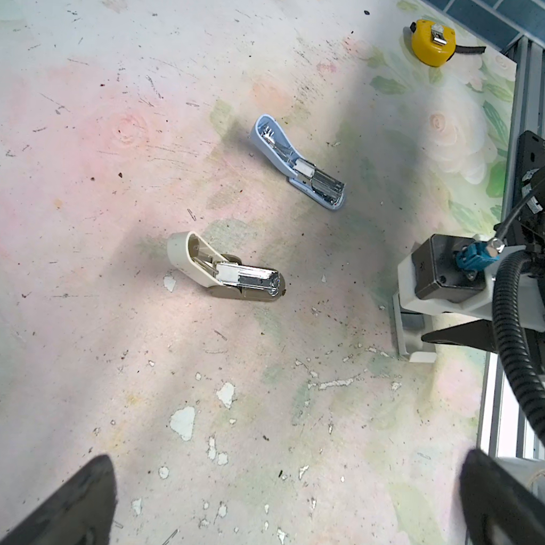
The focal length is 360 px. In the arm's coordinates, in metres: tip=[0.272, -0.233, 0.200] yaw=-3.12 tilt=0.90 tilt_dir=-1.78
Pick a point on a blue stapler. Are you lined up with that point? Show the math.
Blue stapler: pixel (297, 169)
Spot straight below the gripper: (208, 441)
Error right in the image ≈ 0.064 m
Error up in the image ≈ 0.222 m
Image right, in the arm's axes = (cos(yaw), sin(yaw)) = (cos(-3.12), sin(-3.12)) = (-1.000, -0.022)
Image up, in the arm's axes = (-sin(yaw), cos(yaw)) = (0.022, -1.000)
Move = error right · image right + error up · image up = 0.064 · (-1.000, -0.022) + 0.222 · (0.022, -1.000) = (-0.059, -0.223) m
Target = tip + move = (0.272, -0.233) + (-0.059, -0.223) = (0.213, -0.456) m
Length of the move = √((-0.059)² + (-0.223)²) = 0.231 m
Lined up (within 0.02 m)? 0.231 ≥ 0.02, so no
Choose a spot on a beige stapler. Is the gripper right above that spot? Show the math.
Beige stapler: pixel (225, 275)
Spot straight below the gripper: (208, 441)
Error right in the image ≈ 0.001 m
Error up in the image ≈ 0.112 m
Image right, in the arm's axes = (cos(yaw), sin(yaw)) = (cos(-3.12), sin(-3.12)) = (-1.000, -0.022)
Image up, in the arm's axes = (-sin(yaw), cos(yaw)) = (0.022, -1.000)
Move = error right · image right + error up · image up = 0.001 · (-1.000, -0.022) + 0.112 · (0.022, -1.000) = (0.001, -0.112) m
Target = tip + move = (0.272, -0.233) + (0.001, -0.112) = (0.273, -0.345) m
Length of the move = √(0.001² + (-0.112)²) = 0.112 m
Lined up (within 0.02 m)? 0.112 ≥ 0.02, so no
